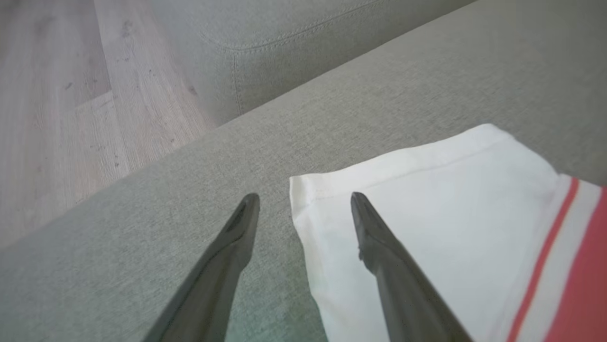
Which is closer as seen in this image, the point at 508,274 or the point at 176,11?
the point at 508,274

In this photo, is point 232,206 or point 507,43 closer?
point 232,206

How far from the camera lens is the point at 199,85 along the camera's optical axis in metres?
0.361

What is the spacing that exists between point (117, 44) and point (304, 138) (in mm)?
1148

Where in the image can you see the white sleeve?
(441, 204)

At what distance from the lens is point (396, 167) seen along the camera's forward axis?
0.136 metres

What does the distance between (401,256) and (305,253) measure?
59 millimetres

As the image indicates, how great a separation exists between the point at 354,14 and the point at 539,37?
205 mm

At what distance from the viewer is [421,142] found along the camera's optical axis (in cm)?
14.6

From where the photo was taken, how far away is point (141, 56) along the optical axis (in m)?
0.830

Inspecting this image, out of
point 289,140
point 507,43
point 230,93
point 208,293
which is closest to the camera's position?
point 208,293

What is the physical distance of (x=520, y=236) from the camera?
109mm

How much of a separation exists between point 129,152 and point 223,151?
636 mm

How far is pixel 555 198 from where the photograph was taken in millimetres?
115

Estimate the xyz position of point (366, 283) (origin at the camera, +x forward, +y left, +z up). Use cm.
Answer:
(10.8, -3.0, -4.8)

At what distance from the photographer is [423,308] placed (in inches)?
2.21

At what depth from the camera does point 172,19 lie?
0.365 metres

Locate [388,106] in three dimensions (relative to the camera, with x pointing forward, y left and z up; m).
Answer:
(0.167, -0.061, 0.054)
